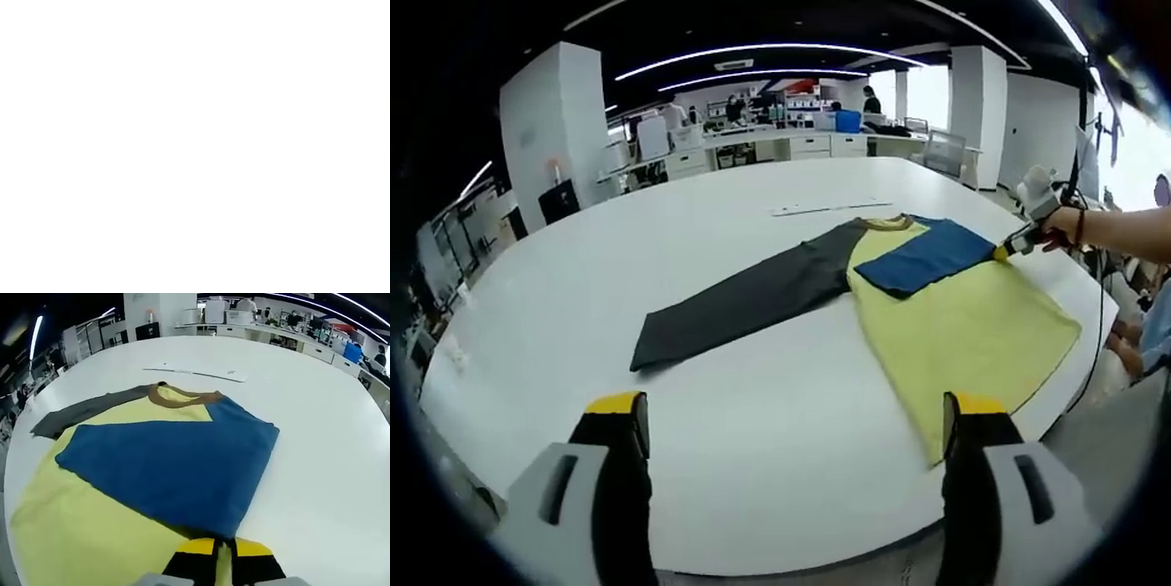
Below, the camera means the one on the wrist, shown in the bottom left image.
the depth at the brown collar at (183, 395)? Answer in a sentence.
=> The distance from the camera to the brown collar at (183, 395) is 27.8 cm.
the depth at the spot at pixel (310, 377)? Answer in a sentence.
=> The distance from the camera to the spot at pixel (310, 377) is 36.9 cm.
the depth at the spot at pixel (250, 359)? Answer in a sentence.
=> The distance from the camera to the spot at pixel (250, 359) is 44.6 cm.
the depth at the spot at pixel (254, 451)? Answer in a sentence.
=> The distance from the camera to the spot at pixel (254, 451) is 15.8 cm.
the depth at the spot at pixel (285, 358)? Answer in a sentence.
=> The distance from the camera to the spot at pixel (285, 358) is 49.1 cm.
